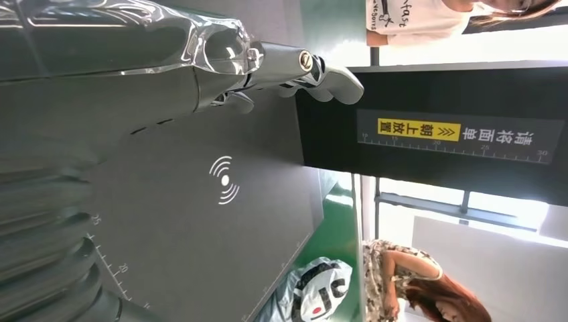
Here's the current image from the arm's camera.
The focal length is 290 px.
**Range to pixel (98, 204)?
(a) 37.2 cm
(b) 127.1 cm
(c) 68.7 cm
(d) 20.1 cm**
(d) 20.1 cm

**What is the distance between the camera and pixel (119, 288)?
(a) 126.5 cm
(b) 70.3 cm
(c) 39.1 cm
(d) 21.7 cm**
(d) 21.7 cm

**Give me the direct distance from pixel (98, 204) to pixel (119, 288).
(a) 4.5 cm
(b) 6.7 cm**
(b) 6.7 cm

